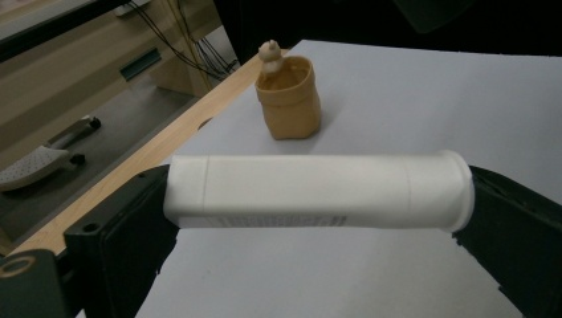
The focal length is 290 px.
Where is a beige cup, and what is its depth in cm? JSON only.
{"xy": [288, 127], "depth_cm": 34.1}
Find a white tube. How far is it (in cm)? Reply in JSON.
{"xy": [367, 191], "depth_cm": 8.0}
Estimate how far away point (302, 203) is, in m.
0.078
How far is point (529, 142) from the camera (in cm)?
27.7
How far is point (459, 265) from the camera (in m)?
0.217
